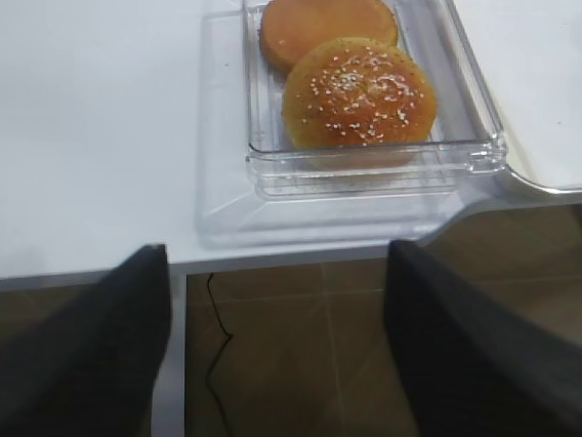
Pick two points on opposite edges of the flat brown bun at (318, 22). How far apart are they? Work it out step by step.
Real span: about 9.5 cm
Opposite edges: (261, 38), (386, 5)
Span in the image = sqrt((386 - 261)^2 + (38 - 5)^2) = 129 px
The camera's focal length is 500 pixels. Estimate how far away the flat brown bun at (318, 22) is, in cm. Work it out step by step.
Distance = focal length * real span / span in the image = 500 * 9.5 / 129 = 36.8 cm
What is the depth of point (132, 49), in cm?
37.6
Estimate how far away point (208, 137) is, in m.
0.327
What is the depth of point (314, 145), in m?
0.282
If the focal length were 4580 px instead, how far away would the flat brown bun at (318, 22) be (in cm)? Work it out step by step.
Distance = focal length * real span / span in the image = 4580 * 9.5 / 129 = 337.3 cm
